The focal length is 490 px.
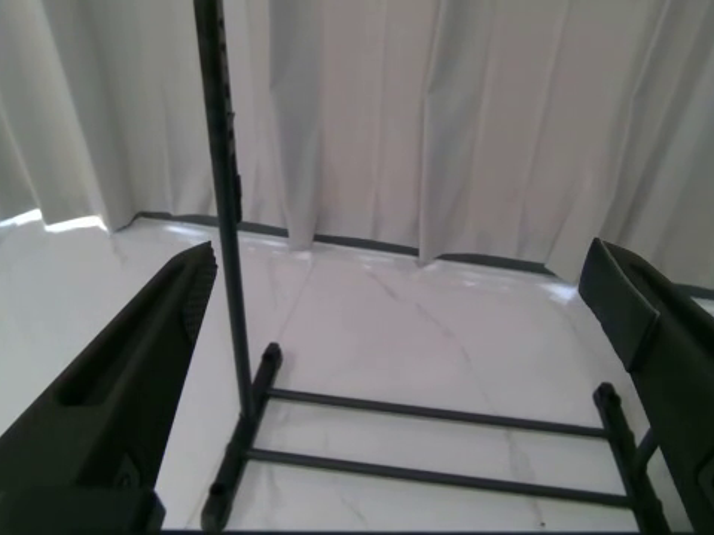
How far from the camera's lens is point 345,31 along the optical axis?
1201mm

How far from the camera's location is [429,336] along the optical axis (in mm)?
1173

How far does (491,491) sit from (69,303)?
104.8 centimetres

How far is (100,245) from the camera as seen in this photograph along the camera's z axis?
54.90 inches

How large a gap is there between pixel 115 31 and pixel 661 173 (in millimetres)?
1412

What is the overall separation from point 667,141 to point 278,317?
1.02 meters

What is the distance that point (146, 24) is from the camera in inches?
49.01

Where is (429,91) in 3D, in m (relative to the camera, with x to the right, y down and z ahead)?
(0.183, -0.445, 1.218)

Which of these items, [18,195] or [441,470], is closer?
[441,470]

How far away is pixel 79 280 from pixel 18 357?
0.28m

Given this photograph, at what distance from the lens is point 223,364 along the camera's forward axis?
3.474 ft

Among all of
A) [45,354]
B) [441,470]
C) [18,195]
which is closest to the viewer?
[441,470]

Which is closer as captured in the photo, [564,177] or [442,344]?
[442,344]

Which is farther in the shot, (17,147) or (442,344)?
(17,147)

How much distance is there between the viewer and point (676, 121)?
1102mm

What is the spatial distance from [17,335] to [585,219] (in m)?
1.42

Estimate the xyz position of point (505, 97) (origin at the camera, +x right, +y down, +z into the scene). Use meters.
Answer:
(0.377, -0.433, 1.223)

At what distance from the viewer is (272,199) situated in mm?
1440

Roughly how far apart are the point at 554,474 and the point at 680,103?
87.2 cm

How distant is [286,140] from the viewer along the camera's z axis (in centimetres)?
132.1

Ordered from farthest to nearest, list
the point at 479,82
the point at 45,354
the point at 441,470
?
the point at 479,82, the point at 45,354, the point at 441,470

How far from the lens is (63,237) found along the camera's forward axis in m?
1.43

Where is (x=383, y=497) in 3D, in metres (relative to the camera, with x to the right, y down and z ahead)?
(0.045, 0.396, 0.824)
